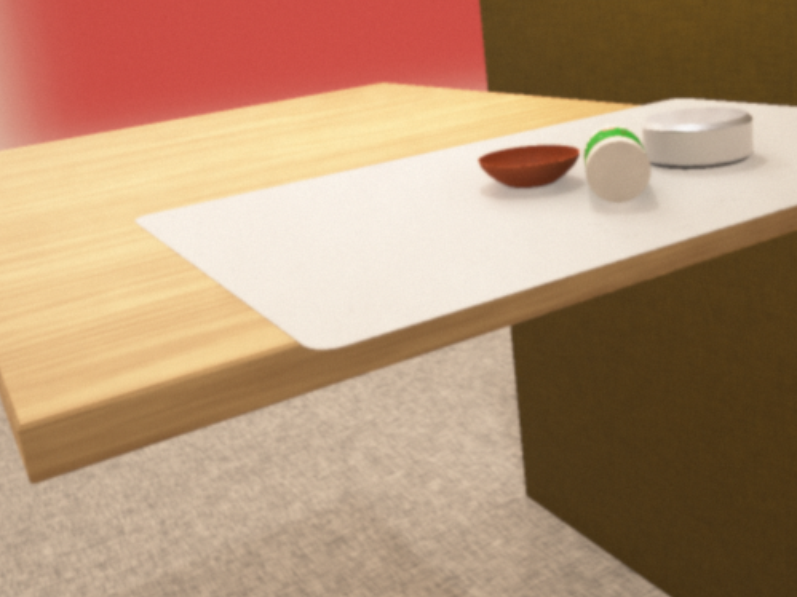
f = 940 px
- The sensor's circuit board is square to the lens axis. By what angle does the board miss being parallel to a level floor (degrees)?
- about 71°
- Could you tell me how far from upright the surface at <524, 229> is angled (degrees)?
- about 90°
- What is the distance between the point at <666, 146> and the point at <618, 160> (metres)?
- about 0.10 meters
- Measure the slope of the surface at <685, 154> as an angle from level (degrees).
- about 90°
